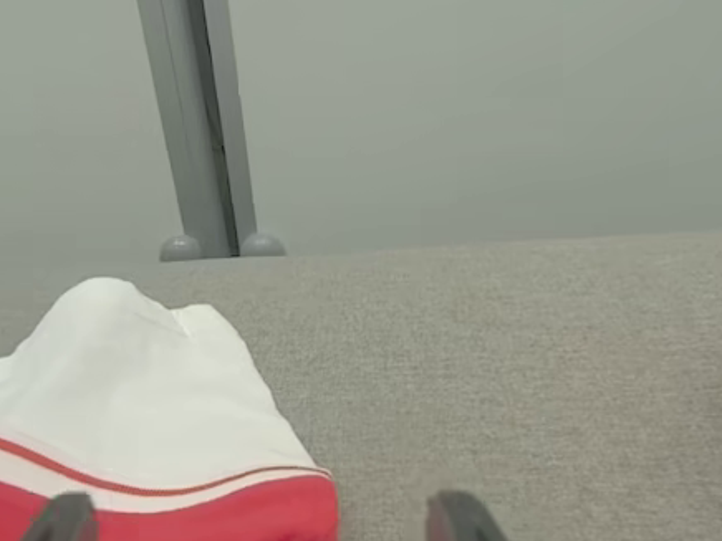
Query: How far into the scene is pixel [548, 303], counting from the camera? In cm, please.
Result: 33.6 centimetres.
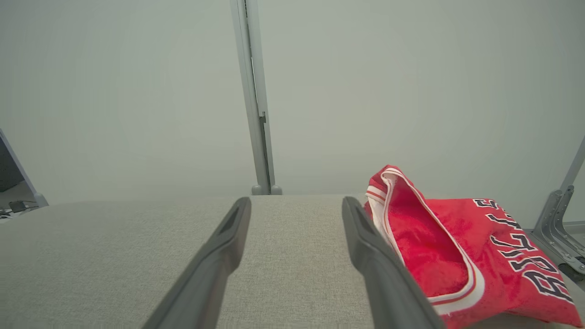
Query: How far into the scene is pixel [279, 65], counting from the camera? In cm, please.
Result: 66.6 centimetres.
